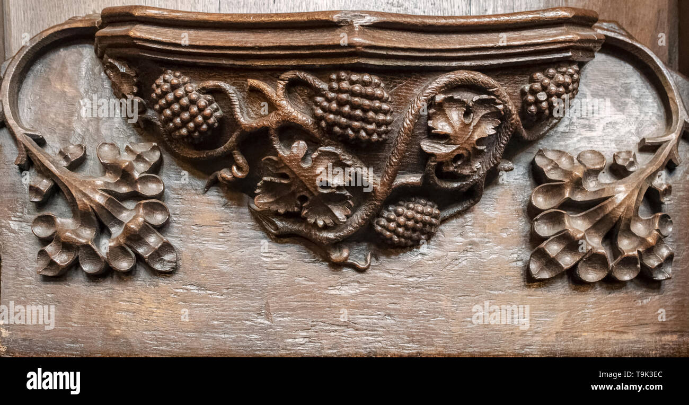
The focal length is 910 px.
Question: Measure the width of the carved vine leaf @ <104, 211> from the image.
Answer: 0.101 m wide.

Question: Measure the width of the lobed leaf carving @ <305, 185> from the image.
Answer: 0.070 m wide.

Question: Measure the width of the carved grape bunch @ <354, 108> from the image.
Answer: 0.058 m wide.

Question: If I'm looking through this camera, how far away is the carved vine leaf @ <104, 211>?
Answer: Roughly 0.691 m.

